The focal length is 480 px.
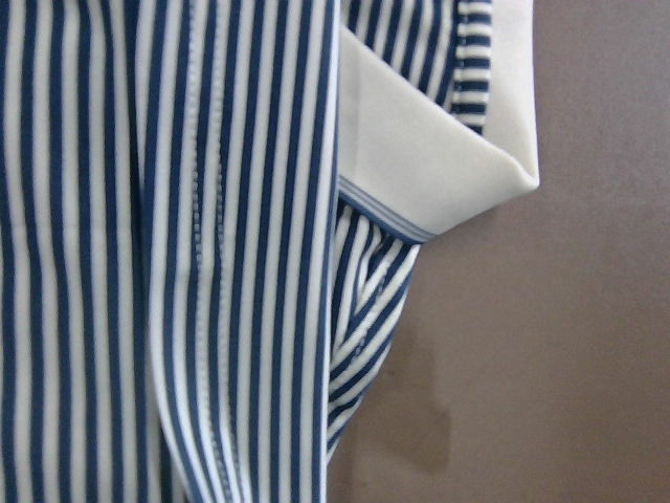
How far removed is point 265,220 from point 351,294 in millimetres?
34

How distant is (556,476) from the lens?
0.180 metres

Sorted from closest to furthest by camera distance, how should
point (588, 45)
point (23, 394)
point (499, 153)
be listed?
point (23, 394) → point (499, 153) → point (588, 45)

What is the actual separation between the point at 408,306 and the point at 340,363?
0.031 metres

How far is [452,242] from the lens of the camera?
16.2 cm

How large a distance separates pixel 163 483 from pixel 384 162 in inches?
4.26

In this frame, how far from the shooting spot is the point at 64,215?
120 mm

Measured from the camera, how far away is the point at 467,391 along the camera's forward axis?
0.167 metres

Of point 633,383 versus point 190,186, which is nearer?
point 190,186

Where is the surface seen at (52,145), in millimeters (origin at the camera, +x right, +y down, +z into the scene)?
(-70, -26, 119)

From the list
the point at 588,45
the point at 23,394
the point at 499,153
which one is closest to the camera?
the point at 23,394

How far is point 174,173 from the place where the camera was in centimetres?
12.5

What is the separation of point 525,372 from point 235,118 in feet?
0.429

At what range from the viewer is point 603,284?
18.1 centimetres

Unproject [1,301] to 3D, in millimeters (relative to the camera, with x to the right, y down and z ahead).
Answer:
(-82, 13, 119)

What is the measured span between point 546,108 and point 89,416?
0.172 m

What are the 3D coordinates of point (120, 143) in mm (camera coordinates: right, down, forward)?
(-55, -27, 124)

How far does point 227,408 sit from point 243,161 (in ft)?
0.222

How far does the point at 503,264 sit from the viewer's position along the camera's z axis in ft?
0.551

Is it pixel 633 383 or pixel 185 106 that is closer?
pixel 185 106

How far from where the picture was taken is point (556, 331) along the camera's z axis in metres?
0.176

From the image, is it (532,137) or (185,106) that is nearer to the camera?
(185,106)

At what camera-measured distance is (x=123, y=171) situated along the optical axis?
0.125m
